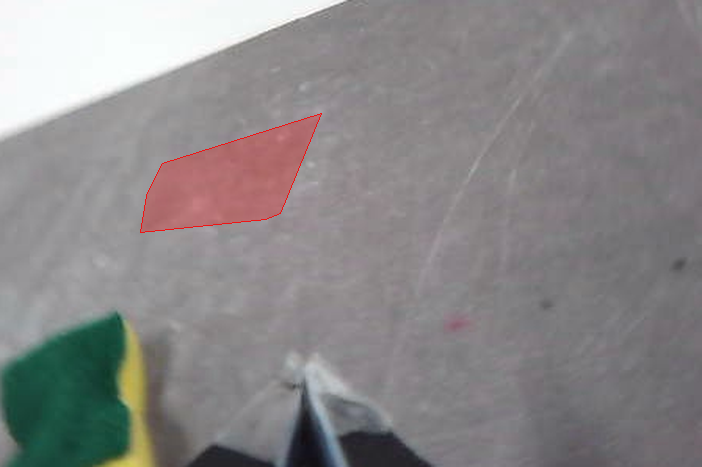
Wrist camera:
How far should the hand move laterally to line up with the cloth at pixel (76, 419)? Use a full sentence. The side offset from the fingertips to the cloth at pixel (76, 419) works out to 0.098m to the left.
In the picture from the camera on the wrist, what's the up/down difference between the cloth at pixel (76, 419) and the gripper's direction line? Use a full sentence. In the wrist camera image, the vertical offset of the cloth at pixel (76, 419) from the gripper's pointing line is 0.109m down.
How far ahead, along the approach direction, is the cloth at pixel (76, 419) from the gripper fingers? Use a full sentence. Measured along the approach axis, the fingertips are short of the cloth at pixel (76, 419) by 0.141m.
